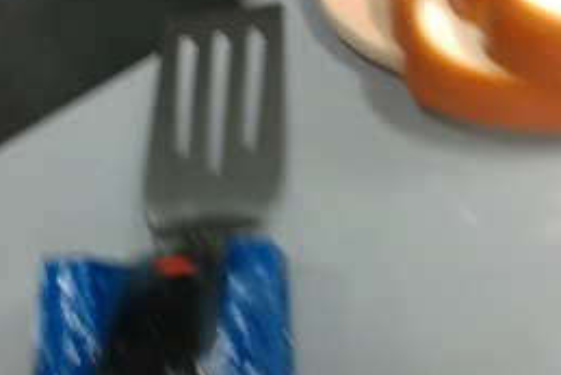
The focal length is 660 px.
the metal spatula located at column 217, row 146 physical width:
0.041 m
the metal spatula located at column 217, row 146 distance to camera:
0.202 m
